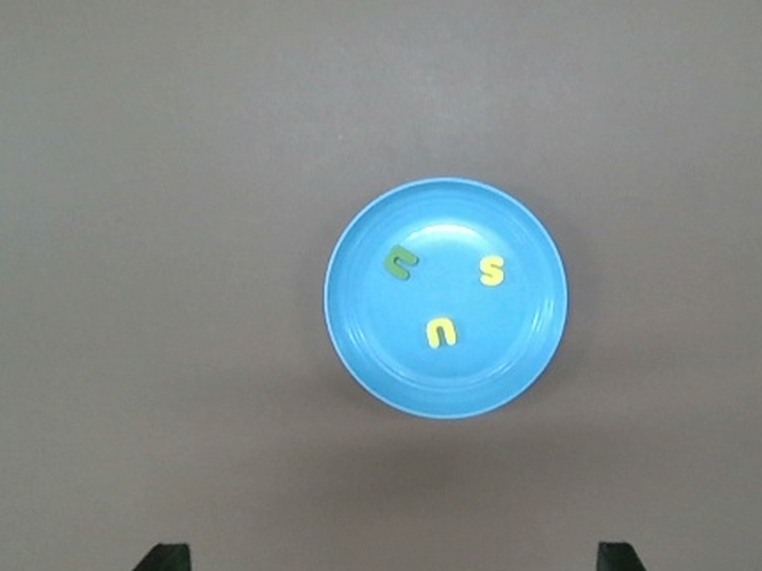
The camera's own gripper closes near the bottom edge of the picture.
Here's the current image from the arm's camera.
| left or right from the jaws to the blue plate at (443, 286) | right |
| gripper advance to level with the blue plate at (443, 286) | 415 mm |
